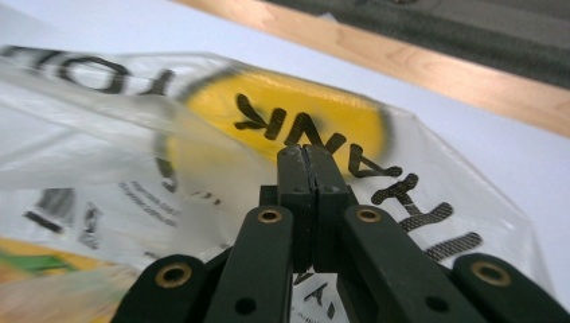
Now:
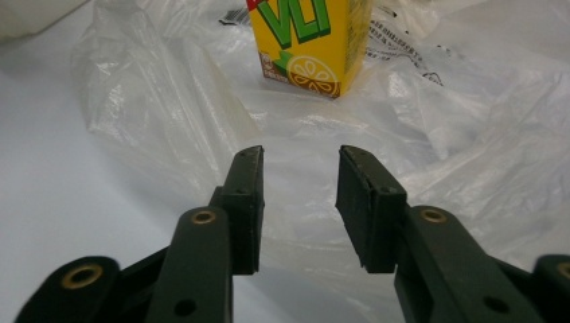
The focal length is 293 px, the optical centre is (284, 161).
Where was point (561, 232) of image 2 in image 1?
out of view
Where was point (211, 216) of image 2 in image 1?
on the gripper
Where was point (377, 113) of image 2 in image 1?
out of view
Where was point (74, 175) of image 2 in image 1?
out of view
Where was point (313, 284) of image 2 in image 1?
out of view
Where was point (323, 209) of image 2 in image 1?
out of view
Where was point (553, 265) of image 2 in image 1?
on the gripper
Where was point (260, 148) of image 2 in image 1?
on the gripper
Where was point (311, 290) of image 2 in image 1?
out of view
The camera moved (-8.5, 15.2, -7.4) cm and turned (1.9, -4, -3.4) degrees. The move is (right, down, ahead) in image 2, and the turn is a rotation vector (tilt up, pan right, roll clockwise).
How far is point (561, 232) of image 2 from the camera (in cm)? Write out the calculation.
In image 1: out of view, so can't triangulate
Depth ≈ 13.8 cm
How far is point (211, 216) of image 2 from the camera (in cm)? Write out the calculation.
In image 1: it moves with the camera, so can't triangulate
Depth ≈ 7.0 cm
